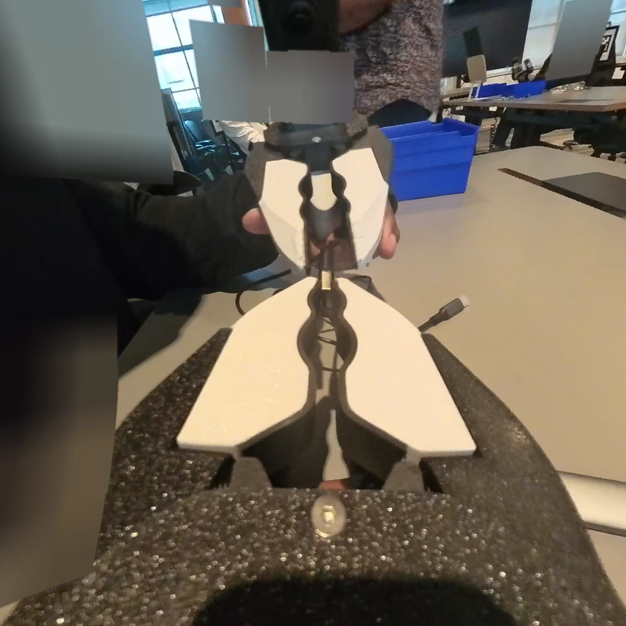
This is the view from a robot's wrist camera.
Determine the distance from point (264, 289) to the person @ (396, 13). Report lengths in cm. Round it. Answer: 58 centimeters
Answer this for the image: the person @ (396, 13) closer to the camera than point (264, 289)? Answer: no
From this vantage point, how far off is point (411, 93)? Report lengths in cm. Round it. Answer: 62 centimeters
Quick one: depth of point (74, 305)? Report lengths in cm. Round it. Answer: 28 centimeters
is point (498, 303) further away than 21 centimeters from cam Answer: yes
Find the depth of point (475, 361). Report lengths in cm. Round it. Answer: 22 centimeters
